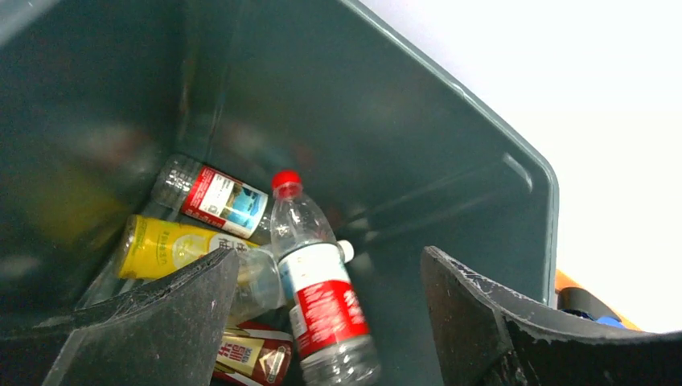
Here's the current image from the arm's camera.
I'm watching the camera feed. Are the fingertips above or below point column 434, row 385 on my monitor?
Above.
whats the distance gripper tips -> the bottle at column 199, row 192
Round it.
0.30 metres.
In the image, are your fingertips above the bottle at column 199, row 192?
No.
